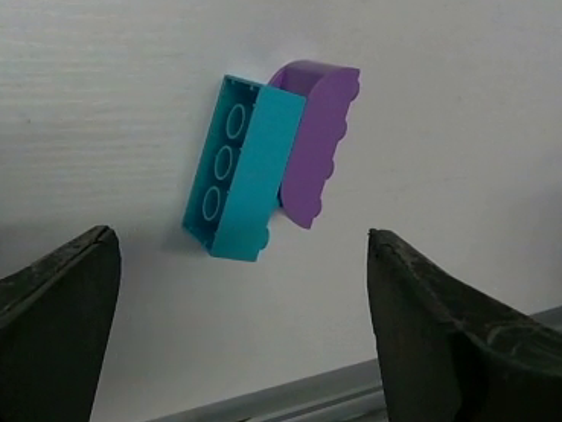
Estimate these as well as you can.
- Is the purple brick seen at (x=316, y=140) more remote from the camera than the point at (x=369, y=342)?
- No
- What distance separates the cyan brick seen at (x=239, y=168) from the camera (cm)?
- Approx. 20.9 centimetres
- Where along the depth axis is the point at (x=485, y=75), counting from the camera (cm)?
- Approx. 29.5 centimetres
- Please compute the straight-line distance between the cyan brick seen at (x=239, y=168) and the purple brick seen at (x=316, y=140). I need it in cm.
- Approx. 3.2 centimetres
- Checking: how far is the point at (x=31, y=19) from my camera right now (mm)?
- Approx. 190 millimetres
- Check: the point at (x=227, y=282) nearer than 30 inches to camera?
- Yes
